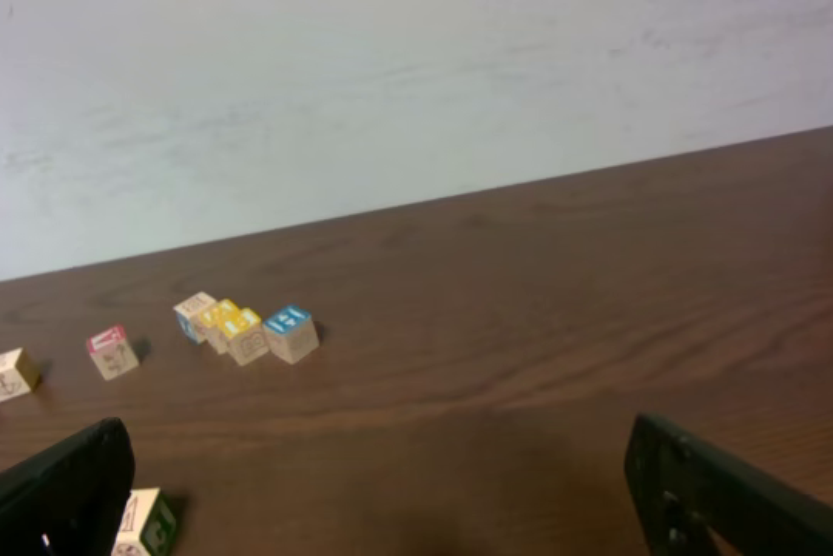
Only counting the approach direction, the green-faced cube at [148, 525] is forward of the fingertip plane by 0.110 metres.
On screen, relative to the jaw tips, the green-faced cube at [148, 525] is lower.
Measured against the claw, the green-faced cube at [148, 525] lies left.
